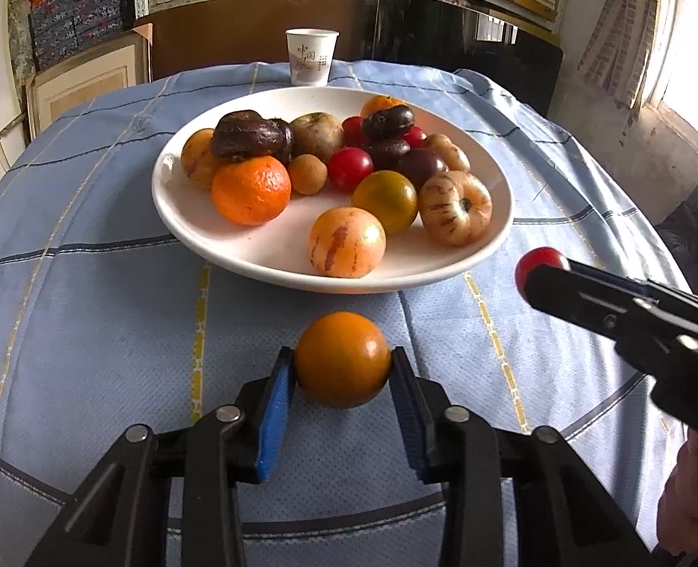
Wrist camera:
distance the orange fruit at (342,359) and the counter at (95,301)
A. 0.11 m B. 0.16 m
B
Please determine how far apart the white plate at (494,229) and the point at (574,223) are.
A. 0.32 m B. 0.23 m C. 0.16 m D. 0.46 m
C
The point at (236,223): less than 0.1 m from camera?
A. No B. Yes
A
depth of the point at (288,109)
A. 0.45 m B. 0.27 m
B
